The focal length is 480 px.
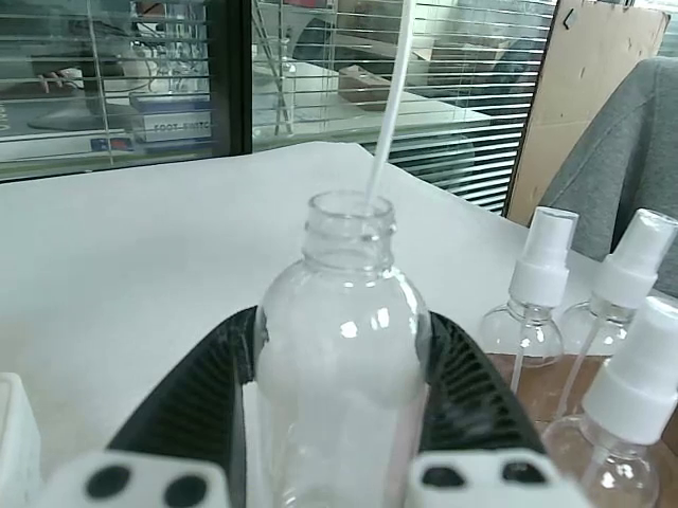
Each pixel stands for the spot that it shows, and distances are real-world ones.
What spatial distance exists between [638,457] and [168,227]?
42.7cm

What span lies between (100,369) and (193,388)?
244 mm

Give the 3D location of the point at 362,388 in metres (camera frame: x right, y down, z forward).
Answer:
(0.003, 0.032, 0.113)

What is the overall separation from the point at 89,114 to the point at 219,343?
0.698 metres

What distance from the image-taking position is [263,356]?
0.382 ft

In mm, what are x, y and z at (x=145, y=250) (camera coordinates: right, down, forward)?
(-183, -4, 431)

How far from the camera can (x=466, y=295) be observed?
425 millimetres

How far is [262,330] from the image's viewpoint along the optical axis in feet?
0.387

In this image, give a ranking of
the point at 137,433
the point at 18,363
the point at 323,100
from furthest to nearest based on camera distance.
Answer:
1. the point at 323,100
2. the point at 18,363
3. the point at 137,433

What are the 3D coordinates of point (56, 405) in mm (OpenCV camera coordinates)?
(-167, 87, 274)

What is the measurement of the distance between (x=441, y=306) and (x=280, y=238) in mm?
175

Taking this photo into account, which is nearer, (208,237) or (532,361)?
(532,361)

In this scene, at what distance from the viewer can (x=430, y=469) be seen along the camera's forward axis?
0.245ft

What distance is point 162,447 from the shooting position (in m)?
0.081

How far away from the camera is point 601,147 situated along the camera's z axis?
1.592 feet

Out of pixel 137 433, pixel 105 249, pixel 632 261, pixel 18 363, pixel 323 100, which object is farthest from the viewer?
pixel 323 100

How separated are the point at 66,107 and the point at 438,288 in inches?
22.69

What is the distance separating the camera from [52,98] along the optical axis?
2.136ft

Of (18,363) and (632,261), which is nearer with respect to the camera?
(632,261)

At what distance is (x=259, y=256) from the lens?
0.443 m

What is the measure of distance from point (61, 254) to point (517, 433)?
42.7 centimetres

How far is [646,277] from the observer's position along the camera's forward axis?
0.707 ft

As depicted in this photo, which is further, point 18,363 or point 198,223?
point 198,223
